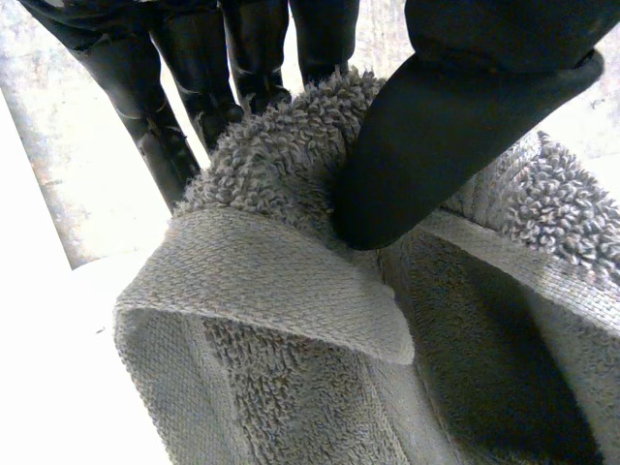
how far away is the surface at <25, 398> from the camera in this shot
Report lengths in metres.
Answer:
0.306 m
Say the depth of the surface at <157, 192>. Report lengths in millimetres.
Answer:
615 mm
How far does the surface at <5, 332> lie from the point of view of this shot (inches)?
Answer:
16.8 in
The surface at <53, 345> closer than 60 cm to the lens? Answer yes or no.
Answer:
yes
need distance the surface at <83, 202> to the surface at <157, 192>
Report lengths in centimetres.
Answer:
11.5 cm
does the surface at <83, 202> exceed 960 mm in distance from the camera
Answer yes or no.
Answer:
no
